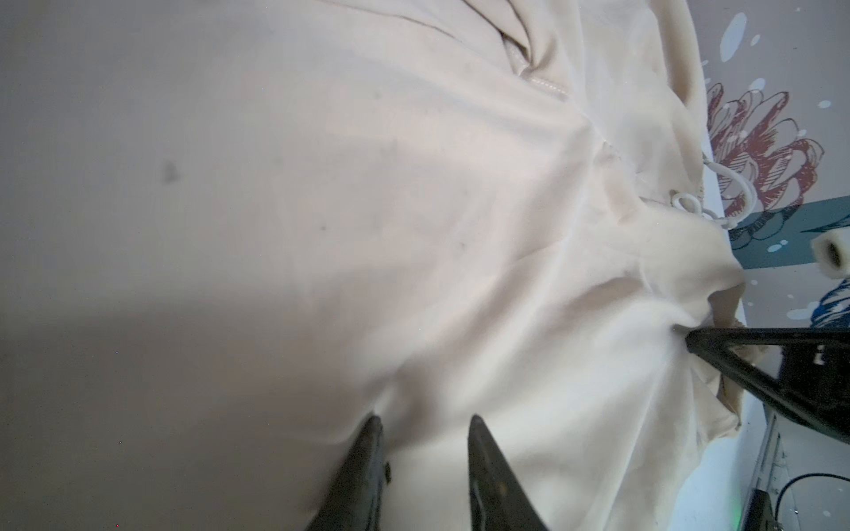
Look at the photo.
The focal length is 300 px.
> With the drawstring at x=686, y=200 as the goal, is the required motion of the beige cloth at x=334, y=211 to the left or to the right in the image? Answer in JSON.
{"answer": "right"}
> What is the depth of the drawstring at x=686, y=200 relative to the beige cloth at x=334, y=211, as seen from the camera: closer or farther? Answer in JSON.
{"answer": "farther"}
